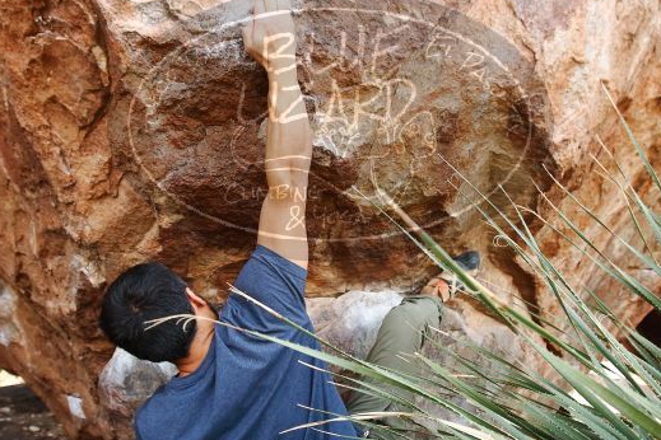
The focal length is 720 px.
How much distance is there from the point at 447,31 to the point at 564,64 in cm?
36

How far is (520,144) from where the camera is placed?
2.14 meters

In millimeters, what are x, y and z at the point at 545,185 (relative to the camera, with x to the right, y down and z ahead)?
(661, -106, 2234)

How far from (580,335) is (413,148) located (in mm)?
962

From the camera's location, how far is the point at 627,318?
330 centimetres

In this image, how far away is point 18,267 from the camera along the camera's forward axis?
101 inches

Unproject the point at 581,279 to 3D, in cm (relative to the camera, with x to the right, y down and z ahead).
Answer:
(97, 23, 279)

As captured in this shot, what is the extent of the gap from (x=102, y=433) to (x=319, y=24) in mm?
1832

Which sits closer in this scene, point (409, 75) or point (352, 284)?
point (409, 75)

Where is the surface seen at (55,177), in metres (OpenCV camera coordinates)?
(-0.80, -0.12, 2.11)

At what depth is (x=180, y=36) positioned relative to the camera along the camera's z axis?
1.83 m

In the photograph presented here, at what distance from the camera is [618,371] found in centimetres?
123

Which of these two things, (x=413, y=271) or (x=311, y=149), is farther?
(x=413, y=271)

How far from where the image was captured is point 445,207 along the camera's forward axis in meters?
2.26

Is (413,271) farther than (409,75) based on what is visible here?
Yes

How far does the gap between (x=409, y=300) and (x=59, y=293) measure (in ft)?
3.88

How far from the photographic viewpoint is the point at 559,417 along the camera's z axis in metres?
1.22

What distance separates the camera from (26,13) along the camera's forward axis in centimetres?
189

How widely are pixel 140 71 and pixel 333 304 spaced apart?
38.8 inches

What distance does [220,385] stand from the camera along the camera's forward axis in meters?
1.79

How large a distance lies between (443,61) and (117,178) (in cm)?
99
